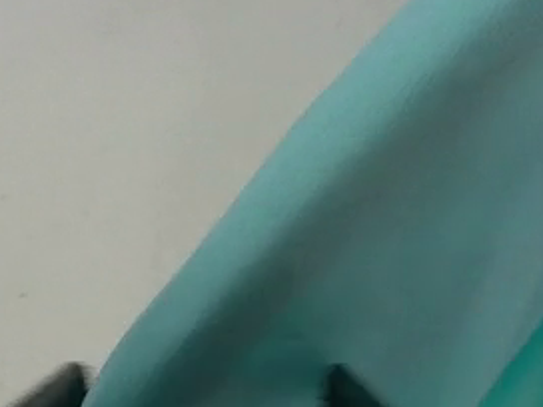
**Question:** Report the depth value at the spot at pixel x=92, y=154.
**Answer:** 20.5 inches

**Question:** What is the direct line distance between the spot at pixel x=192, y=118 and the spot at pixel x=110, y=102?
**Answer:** 2.4 inches

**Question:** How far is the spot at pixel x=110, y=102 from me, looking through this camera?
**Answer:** 21.0 inches

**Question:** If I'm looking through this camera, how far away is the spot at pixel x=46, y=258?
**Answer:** 19.7 inches

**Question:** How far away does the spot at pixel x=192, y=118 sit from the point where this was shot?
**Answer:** 20.3 inches

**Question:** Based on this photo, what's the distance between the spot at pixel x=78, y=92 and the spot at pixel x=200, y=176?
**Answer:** 4.5 inches

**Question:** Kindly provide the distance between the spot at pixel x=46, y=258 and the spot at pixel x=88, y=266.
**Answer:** 1.2 inches

